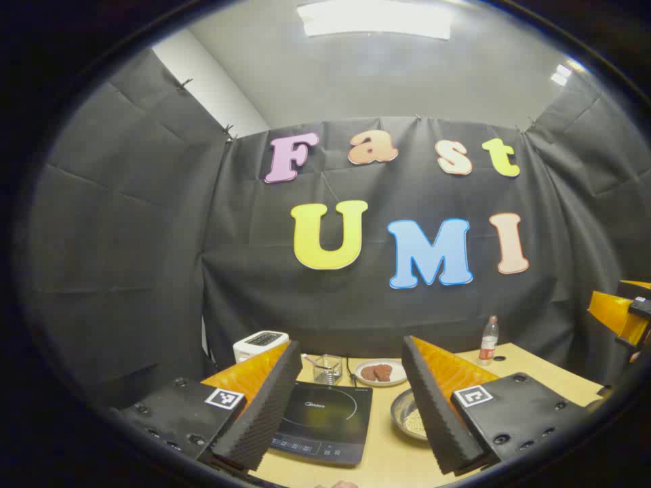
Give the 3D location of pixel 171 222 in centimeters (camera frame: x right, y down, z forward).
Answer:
(-79.6, -12.6, 91.1)

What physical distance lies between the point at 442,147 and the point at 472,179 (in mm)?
270

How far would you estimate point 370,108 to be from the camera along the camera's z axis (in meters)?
2.499

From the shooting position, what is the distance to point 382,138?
1061 mm

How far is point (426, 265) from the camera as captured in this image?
0.800m

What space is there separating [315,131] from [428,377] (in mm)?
1466

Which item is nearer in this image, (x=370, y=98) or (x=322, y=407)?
(x=322, y=407)

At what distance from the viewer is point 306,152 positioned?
1.163m

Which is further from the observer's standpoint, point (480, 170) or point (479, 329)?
point (480, 170)

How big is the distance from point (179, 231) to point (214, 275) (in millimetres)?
324

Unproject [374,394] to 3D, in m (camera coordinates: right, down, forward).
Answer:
(0.127, 0.488, 0.468)

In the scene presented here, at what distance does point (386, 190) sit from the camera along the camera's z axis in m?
0.941

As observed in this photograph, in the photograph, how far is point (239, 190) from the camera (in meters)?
1.184

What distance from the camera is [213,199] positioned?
1183 millimetres

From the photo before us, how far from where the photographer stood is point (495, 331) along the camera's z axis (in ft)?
1.671

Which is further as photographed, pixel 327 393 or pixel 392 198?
pixel 392 198

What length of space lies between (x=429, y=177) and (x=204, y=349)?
1.514 m
